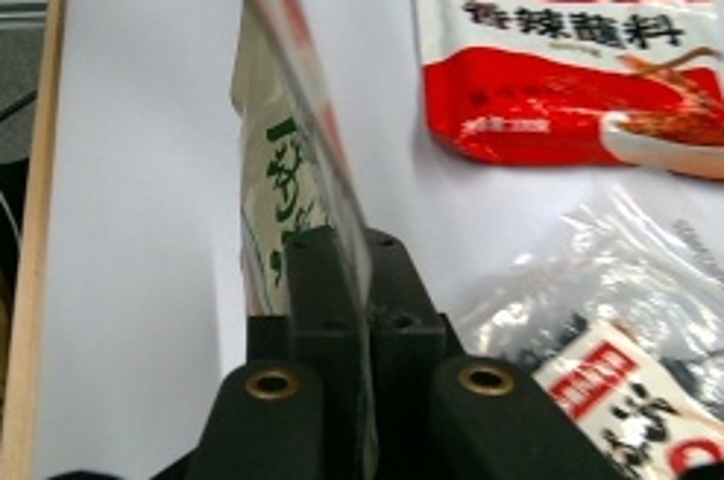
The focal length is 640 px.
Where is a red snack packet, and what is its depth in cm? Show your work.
Pixel: (567, 7)
Opposite edges: (420, 30), (713, 30)
Span in the image = 713 − 420 = 293 px
Real span ≈ 14.8 cm
Depth = focal length × real span / span in the image = 640 × 14.8 / 293 = 32.3 cm
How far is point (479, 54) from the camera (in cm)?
30.1
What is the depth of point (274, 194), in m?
0.135
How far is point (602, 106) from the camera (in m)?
0.279
